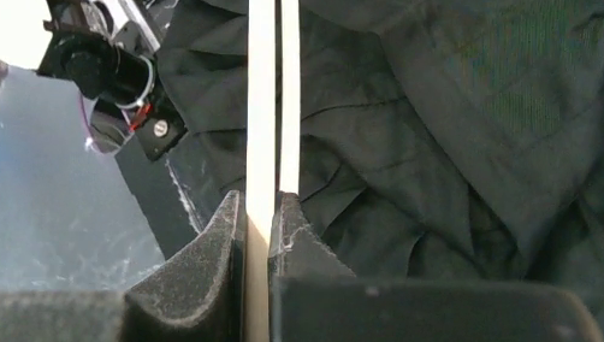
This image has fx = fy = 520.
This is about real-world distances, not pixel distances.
the point at (442,71) → the point at (343,112) length: 8 cm
the point at (37,148) → the point at (136,178) length: 22 cm
the point at (427,254) → the point at (537,62) length: 15 cm
the point at (136,178) depth: 59 cm
